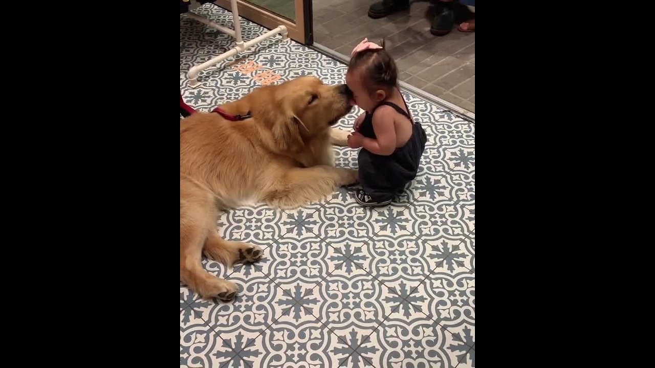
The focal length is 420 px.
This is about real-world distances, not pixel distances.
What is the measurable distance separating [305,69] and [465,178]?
1462 mm

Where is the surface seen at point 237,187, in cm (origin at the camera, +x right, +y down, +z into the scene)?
(-43, 2, 201)

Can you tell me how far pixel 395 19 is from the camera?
12.3 feet

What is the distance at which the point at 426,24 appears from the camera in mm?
3645

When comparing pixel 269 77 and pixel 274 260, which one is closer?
pixel 274 260

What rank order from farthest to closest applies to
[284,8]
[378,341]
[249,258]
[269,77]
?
[284,8] > [269,77] > [249,258] > [378,341]

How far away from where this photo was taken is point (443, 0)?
3502mm

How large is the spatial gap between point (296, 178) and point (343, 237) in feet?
1.22

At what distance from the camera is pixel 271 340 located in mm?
1539

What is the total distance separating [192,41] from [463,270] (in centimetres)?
281

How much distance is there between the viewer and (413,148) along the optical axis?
6.45ft

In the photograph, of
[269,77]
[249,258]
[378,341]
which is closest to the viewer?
[378,341]

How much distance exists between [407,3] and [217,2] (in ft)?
5.74

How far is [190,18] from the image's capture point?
369cm

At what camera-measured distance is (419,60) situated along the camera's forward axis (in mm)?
3172

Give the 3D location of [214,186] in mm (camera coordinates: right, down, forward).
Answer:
(-520, 13, 1943)

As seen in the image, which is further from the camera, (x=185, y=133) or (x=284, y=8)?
(x=284, y=8)

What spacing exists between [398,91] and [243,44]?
1.70 metres

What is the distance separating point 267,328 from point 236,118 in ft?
3.23

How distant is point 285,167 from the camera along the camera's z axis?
6.79 ft

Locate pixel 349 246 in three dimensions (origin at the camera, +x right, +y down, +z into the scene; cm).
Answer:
(10, 27, 186)

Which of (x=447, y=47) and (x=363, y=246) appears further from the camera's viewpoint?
(x=447, y=47)

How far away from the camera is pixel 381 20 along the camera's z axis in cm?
374
